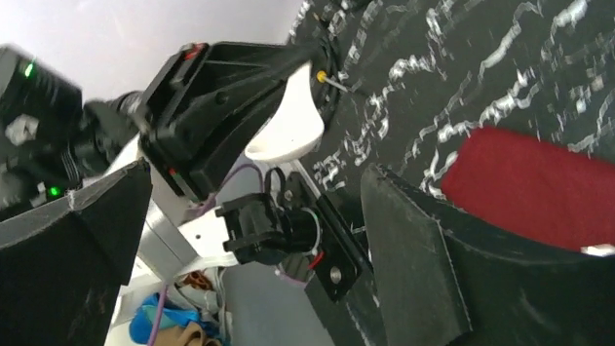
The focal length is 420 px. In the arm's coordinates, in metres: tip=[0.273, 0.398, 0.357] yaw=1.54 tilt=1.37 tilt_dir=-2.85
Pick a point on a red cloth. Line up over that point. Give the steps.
Red cloth: pixel (568, 200)
Spot straight below the gripper: (601, 212)
Error right in the image ≈ -0.020 m
Error up in the image ≈ 0.012 m
Image right, in the arm's axes = (cos(yaw), sin(yaw)) = (cos(1.54), sin(1.54)) = (0.031, 1.000)
Image up, in the arm's axes = (-sin(yaw), cos(yaw)) = (-1.000, 0.031)
Move = error right × image right + error up × image up = -0.020 × (0.031, 1.000) + 0.012 × (-1.000, 0.031) = (-0.013, -0.020) m
Target = tip + move = (0.273, 0.398) + (-0.013, -0.020) = (0.260, 0.378) m
Distance to move = √((-0.013)² + (-0.020)²) = 0.024 m
Lined up already (within 0.02 m)? 0.024 ≥ 0.02, so no
